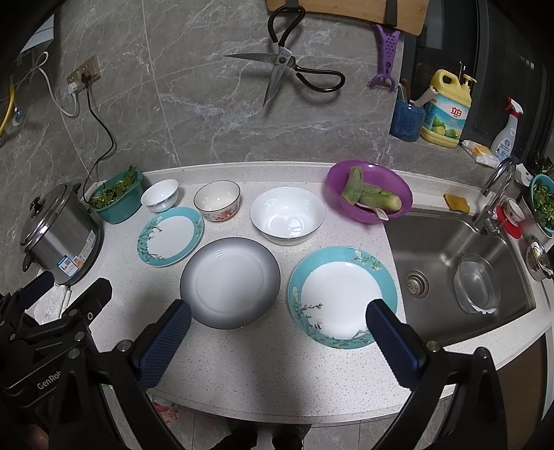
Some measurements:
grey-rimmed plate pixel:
[230, 282]
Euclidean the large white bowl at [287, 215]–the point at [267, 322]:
0.249 meters.
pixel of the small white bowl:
[159, 195]
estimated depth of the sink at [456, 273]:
0.578 meters.
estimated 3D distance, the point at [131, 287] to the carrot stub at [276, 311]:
No carrot stub in this image.
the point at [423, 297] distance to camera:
0.565 meters.
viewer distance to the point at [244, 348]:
0.305 meters.
